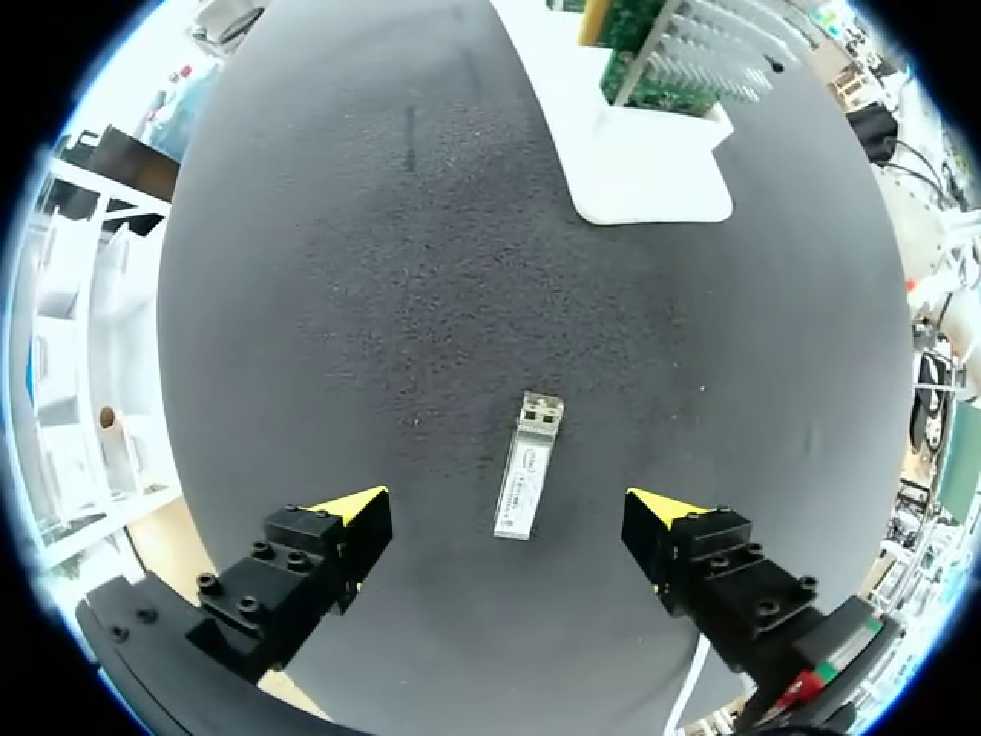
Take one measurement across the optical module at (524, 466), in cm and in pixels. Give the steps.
True size: about 1.4 cm
Opposite edges: (507, 462), (546, 472)
Apparent size = sqrt((546 - 507)^2 + (472 - 462)^2) = 40 px
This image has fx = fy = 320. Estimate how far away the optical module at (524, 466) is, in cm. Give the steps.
Depth = focal length * true size / apparent size = 320 * 1.4 / 40 = 11.2 cm
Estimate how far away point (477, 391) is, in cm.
11.6
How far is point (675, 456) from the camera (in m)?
0.120
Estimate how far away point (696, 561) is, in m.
0.065
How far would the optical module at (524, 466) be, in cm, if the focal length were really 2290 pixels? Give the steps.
Depth = focal length * true size / apparent size = 2290 * 1.4 / 40 = 80.2 cm
